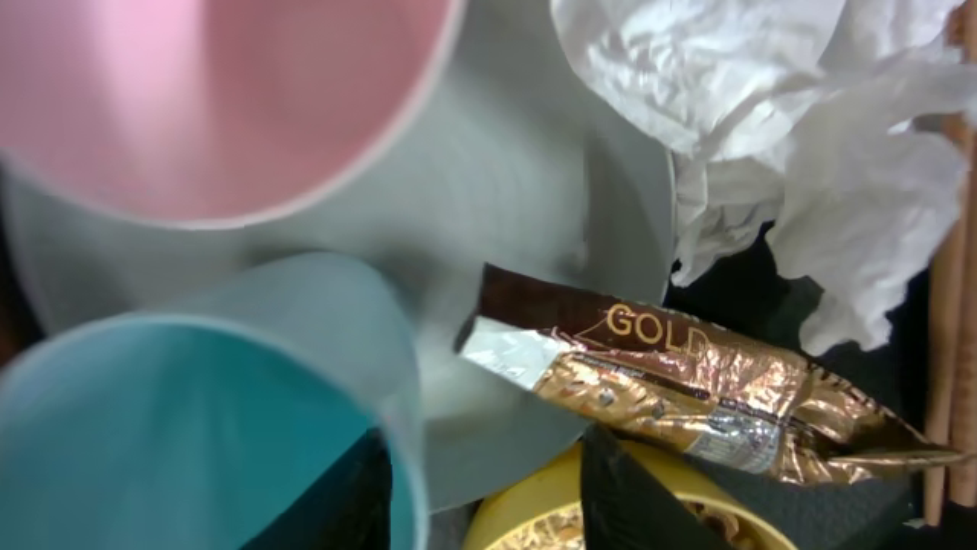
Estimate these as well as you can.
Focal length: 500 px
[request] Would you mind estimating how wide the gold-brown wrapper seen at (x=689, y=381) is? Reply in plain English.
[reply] Probably around 4.0 cm.
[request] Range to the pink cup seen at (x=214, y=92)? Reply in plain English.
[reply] That's 14.4 cm.
